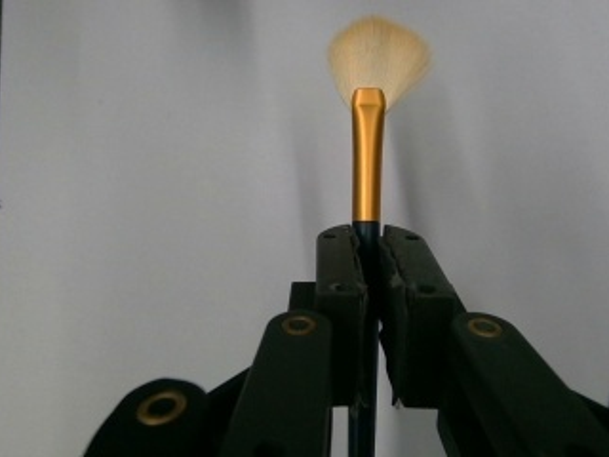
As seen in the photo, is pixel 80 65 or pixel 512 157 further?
pixel 80 65

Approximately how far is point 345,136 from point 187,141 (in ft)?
0.21

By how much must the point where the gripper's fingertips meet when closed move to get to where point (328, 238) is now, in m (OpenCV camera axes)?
(-0.009, -0.004, -0.022)

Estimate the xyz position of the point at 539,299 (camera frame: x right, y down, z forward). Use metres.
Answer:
(0.080, 0.024, 0.136)

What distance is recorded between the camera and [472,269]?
0.465 ft

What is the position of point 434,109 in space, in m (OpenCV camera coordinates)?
(0.051, -0.047, 0.160)

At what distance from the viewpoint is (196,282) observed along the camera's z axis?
0.15m

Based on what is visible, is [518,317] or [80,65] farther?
[80,65]

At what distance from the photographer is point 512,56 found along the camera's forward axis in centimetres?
16.3

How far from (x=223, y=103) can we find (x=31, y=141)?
82mm

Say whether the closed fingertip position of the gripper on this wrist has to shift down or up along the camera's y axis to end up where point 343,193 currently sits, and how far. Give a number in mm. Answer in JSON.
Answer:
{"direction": "up", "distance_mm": 20}

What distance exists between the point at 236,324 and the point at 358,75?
95 mm

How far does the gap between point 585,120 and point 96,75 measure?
0.20 meters

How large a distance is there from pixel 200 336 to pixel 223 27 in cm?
13.1

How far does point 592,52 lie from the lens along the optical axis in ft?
0.52

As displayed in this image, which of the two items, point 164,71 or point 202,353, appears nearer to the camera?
point 202,353

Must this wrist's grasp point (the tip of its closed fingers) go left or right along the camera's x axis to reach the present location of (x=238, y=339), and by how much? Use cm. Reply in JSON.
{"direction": "left", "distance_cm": 3.7}

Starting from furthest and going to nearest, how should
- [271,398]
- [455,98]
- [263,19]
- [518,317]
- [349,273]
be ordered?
[263,19] > [455,98] > [518,317] > [349,273] > [271,398]

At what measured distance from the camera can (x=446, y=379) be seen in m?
0.07

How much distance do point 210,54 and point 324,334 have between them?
0.503 feet

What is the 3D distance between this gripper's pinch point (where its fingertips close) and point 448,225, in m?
0.05

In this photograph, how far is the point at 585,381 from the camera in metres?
0.13

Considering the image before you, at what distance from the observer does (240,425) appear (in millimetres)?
48

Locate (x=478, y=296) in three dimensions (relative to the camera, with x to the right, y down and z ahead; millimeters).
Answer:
(60, 23, 139)

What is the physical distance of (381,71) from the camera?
8.8 centimetres

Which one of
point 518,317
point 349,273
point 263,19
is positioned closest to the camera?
point 349,273

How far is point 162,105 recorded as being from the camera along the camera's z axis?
17.5 centimetres
